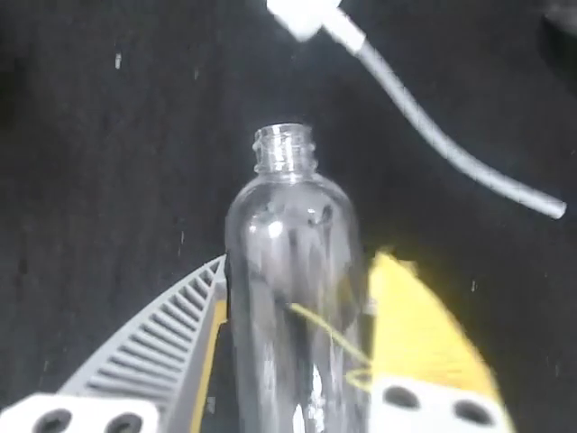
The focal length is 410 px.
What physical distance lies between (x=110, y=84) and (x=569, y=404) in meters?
0.212

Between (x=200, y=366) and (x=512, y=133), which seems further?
(x=512, y=133)

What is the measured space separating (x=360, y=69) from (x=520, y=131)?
0.222 feet

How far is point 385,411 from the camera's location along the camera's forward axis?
0.236 ft

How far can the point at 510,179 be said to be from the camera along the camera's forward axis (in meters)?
0.159

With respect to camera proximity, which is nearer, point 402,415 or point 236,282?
point 402,415

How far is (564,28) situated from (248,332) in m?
0.172

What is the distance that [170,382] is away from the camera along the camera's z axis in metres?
0.081

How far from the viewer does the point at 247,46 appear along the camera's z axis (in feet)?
0.498

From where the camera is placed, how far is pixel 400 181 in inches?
6.11

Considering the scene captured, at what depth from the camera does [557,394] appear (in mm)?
158

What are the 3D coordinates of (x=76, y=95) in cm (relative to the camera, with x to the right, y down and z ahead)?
(-7.1, -4.1, 14.5)

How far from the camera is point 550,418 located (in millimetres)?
158

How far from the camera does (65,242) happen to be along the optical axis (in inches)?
5.63

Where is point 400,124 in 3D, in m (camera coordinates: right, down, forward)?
(0.047, -0.032, 0.156)

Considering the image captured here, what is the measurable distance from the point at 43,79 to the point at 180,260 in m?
0.079

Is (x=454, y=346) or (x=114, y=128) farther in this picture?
(x=114, y=128)

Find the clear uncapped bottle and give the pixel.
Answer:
(288, 207)
